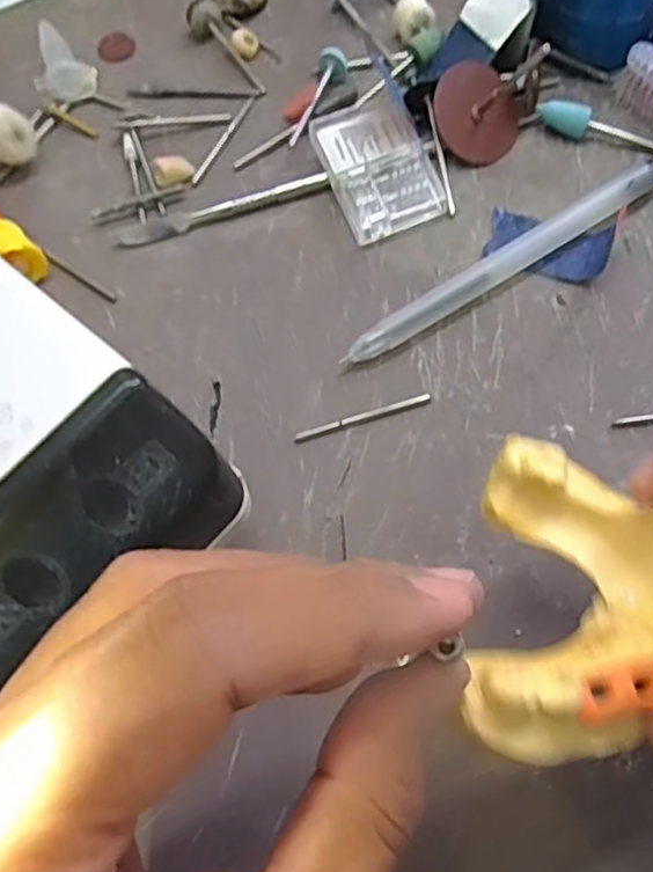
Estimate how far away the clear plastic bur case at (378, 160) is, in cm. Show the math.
Endpoints: (349, 109), (404, 232)
Actual size ≈ 4.7 cm
Size in the image = √((404 - 349)² + (232 - 109)²) = 135 px
Focal length ≈ 730 px
Distance = focal length · actual size / size in the image = 730 · 4.7 / 135 = 25.4 cm
